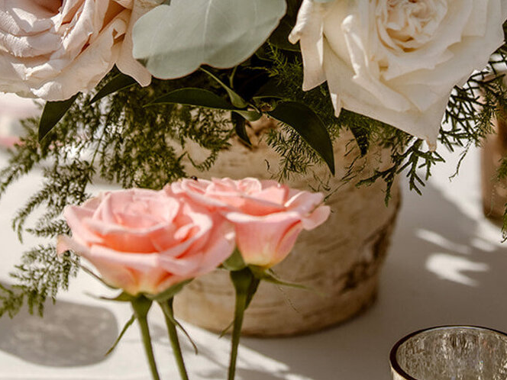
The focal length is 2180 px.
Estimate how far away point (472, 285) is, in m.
0.97
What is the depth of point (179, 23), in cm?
72.8
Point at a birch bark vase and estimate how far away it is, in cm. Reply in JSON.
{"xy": [315, 253], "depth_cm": 88.7}
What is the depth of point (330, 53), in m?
0.75
